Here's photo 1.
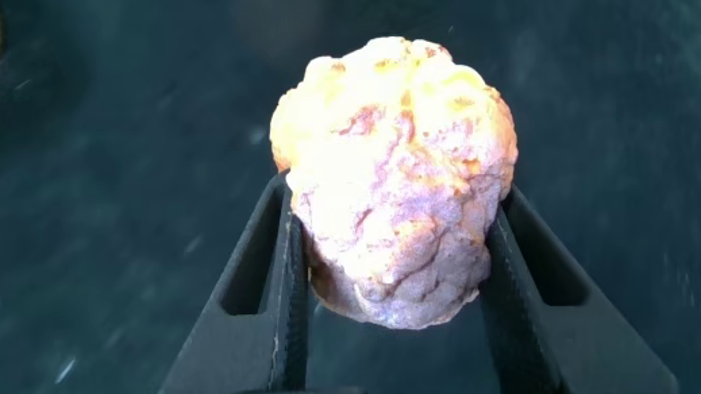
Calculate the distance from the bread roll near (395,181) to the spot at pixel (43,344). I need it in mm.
161 mm.
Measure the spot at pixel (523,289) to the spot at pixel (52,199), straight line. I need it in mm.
175 mm.
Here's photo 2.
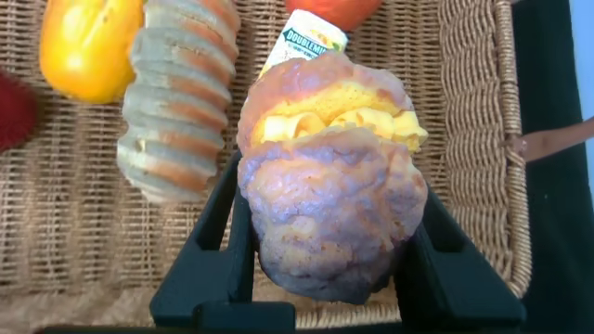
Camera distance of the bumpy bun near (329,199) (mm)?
74 mm.
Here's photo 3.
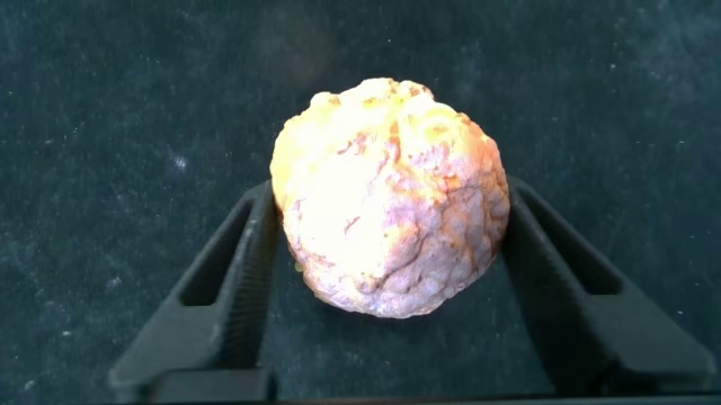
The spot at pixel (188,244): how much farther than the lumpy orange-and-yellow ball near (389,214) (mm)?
55 mm.
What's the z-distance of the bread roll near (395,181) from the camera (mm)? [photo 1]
89 mm.
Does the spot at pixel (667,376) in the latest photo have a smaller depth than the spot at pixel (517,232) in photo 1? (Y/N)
Y.
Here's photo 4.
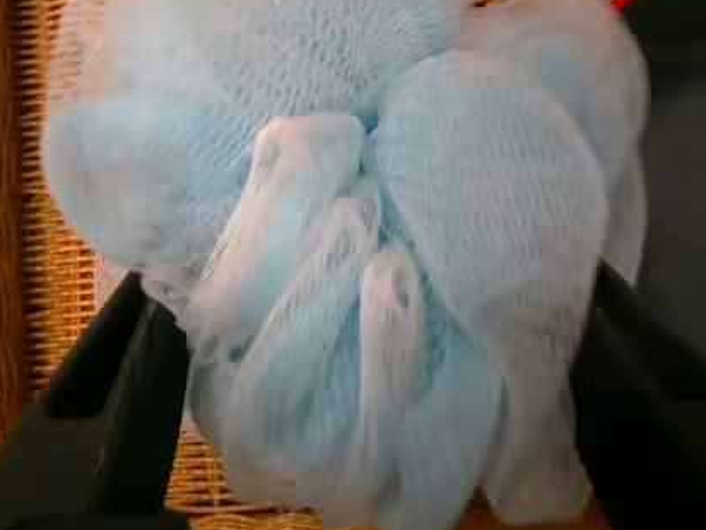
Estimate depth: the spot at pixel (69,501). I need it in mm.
61 mm.
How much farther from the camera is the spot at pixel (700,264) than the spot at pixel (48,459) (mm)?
156 mm.
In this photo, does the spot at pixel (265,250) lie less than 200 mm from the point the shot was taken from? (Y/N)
Y.
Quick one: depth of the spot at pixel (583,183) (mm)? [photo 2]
279 mm.
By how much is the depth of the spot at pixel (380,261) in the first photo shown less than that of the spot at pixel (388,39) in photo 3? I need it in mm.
68 mm.
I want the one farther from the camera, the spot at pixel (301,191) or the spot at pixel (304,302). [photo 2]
The spot at pixel (304,302).
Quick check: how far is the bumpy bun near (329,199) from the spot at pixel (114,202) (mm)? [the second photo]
189 mm.
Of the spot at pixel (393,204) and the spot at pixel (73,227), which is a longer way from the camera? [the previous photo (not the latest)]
The spot at pixel (73,227).
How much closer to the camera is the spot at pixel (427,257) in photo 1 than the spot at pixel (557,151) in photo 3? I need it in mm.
73 mm.
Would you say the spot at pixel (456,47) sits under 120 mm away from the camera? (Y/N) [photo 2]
N.
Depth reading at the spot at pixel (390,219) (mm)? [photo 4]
84 mm.
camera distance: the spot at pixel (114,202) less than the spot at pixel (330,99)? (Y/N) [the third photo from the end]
N.
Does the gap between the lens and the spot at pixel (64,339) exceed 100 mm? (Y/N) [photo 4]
Y.
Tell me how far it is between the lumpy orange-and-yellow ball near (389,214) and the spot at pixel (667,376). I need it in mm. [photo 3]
58 mm.
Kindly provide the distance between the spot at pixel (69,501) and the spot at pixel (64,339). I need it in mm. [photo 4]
211 mm.
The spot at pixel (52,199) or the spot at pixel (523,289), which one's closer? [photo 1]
The spot at pixel (523,289).
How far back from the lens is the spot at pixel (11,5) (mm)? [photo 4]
263 mm.
